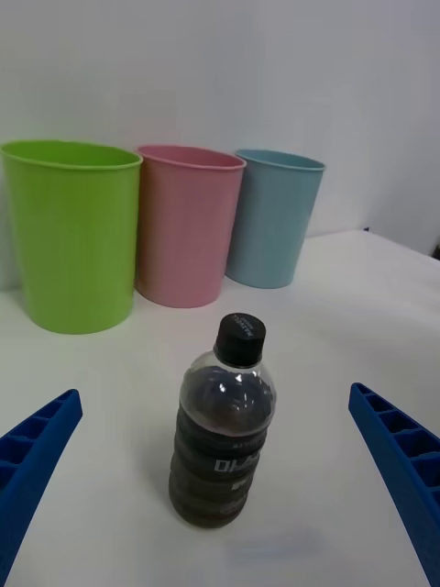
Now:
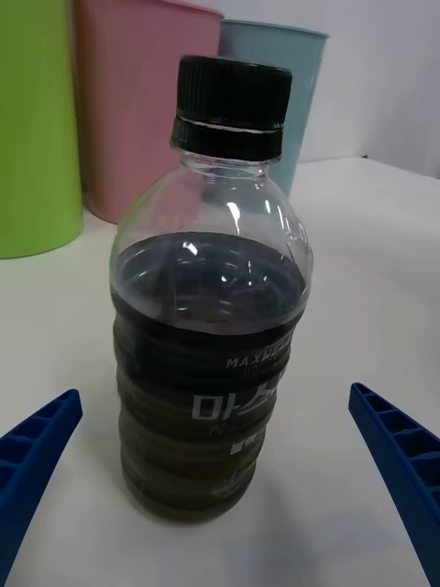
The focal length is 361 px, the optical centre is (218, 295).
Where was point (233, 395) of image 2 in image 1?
[235, 460]
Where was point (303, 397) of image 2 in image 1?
[283, 454]
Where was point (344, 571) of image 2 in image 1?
[293, 563]
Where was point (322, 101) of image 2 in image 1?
[327, 190]
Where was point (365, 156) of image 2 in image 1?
[367, 228]
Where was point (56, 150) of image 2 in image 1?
[124, 261]
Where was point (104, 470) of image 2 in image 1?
[157, 493]
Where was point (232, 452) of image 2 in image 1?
[232, 489]
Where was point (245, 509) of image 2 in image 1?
[239, 523]
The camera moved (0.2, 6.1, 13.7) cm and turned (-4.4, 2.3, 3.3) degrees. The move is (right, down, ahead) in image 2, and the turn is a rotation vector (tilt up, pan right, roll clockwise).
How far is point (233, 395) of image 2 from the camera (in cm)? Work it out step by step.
Match in image 1: (235, 460)
Lens distortion: small
With the camera's turn undone = (235, 460) rotated by (4.4, -2.3, -3.3) degrees = (229, 427)
Shift in y = 427 - 395 = 32 px
Pixels from centre = 427 - 295 = 132 px
Depth = (focal length × move down - pixels from centre × move ahead) / shift = (361 × 6.1 - 132 × 13.7) / 32 = (2202.1 - 1808.4) / 32 = 393.7 / 32 = 12.3 cm
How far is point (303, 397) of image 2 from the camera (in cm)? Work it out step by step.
Match in image 1: (283, 454)
Lens distortion: small
With the camera's turn undone = (283, 454) rotated by (4.4, -2.3, -3.3) degrees = (274, 418)
Shift in x = 274 - 303 = -29 px
Pixels from centre = 274 - 218 = 56 px
Depth = (focal length × move right - pixels from centre × move ahead) / shift = (361 × 0.2 - 56 × 13.7) / (-29) = (72.2 - 767.2) / (-29) = -695 / (-29) = 24.0 cm
